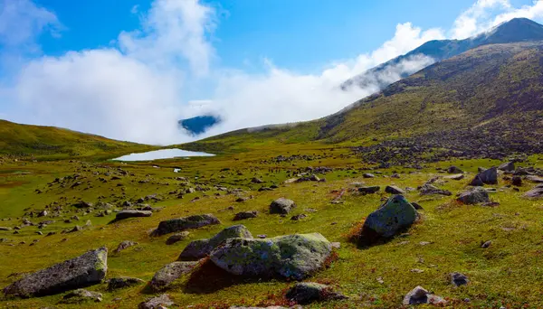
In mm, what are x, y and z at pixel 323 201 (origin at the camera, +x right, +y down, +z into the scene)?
(8313, 7590, 52812)

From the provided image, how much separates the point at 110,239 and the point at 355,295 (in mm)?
39386

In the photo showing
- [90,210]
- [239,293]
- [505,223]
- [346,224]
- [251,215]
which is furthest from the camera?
[90,210]

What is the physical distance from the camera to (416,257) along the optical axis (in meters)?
24.6

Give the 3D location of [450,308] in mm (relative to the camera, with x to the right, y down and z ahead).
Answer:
(8735, 7541, 16156)

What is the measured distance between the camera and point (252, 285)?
2348cm

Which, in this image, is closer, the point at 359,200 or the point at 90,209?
the point at 359,200

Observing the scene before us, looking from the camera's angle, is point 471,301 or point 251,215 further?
point 251,215

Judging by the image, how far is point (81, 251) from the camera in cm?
4325

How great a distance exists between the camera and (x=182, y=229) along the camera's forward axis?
45.1m

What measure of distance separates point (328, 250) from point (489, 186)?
35120 millimetres

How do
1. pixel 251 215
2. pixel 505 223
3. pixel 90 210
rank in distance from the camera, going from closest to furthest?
pixel 505 223
pixel 251 215
pixel 90 210

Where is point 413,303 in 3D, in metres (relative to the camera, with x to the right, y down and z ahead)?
(7.44, 7.82, 17.36)

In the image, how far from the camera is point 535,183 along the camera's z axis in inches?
1785

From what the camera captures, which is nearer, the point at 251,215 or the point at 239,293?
the point at 239,293

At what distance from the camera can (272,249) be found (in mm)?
25562

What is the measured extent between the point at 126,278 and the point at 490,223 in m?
31.5

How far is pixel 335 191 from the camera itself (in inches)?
2290

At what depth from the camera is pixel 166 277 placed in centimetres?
2627

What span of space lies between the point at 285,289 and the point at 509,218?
21.6 m

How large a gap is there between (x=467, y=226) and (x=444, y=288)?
13202 mm

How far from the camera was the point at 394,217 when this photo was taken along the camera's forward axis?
31703 mm

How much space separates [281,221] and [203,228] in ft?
35.1
